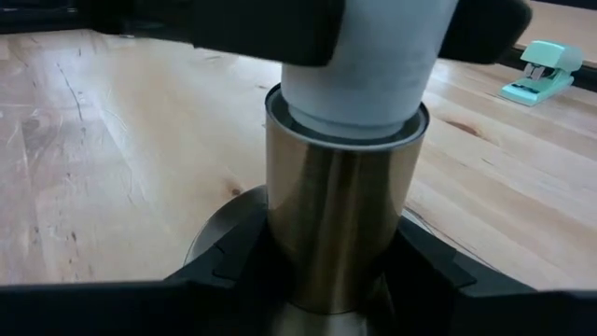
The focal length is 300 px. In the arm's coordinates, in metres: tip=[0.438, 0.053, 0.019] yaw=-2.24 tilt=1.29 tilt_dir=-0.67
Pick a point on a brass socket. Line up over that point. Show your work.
Brass socket: pixel (340, 187)
Spot straight below the gripper: (324, 270)
Offset right in the picture ~ -0.001 m
Offset up in the picture ~ -0.028 m, after correcting for the viewing angle (in raw pixels, the point is above the landing spot)
Picture right, in the arm's axes = (cos(yaw), sin(yaw)) = (cos(-2.24), sin(-2.24)) = (-0.620, -0.784)
Picture up, in the arm's axes = (-sin(yaw), cos(yaw)) = (0.784, -0.620)
Move = offset right * picture right + offset up * picture up = -0.001 * (-0.620, -0.784) + (-0.028) * (0.784, -0.620) = (-0.021, 0.018) m
Target = tip + move = (0.438, 0.053) + (-0.021, 0.018) = (0.417, 0.071) m
Length of the move = sqrt((-0.021)**2 + 0.018**2) = 0.028 m
Lined up to begin with (within 0.02 m)? 0.028 >= 0.02, so no
